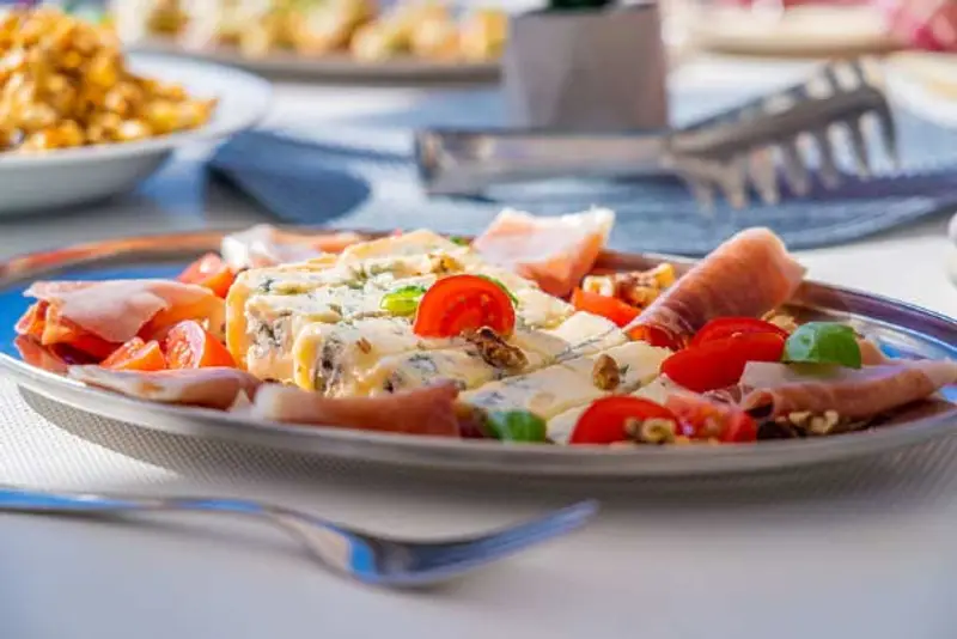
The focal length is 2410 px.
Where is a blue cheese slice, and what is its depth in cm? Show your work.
Pixel: (351, 353)
Opposite edges: (294, 369), (450, 340)
Span in pixels = √((450 − 294)² + (369 − 340)²) = 159 px
Actual span ≈ 4.7 cm
Distance = focal length × actual span / span in pixels = 2410 × 4.7 / 159 = 71.2 cm
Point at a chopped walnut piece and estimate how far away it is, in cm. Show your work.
Pixel: (633, 285)
Opposite edges: (581, 287), (674, 281)
Span in pixels = √((674 − 581)² + (287 − 281)²) = 93 px
Actual span ≈ 3.1 cm
Distance = focal length × actual span / span in pixels = 2410 × 3.1 / 93 = 80.3 cm
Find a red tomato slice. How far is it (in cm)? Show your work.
Pixel: (721, 360)
Opposite edges: (668, 376), (784, 341)
Span in pixels = √((784 − 668)² + (376 − 341)²) = 121 px
Actual span ≈ 3.6 cm
Distance = focal length × actual span / span in pixels = 2410 × 3.6 / 121 = 71.7 cm
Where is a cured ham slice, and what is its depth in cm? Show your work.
Pixel: (365, 409)
Opposite edges: (253, 405), (453, 414)
Span in pixels = √((453 − 253)² + (414 − 405)²) = 200 px
Actual span ≈ 5.6 cm
Distance = focal length × actual span / span in pixels = 2410 × 5.6 / 200 = 67.5 cm
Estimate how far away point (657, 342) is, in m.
0.75
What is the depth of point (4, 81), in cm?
109.3
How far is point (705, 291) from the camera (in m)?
0.78
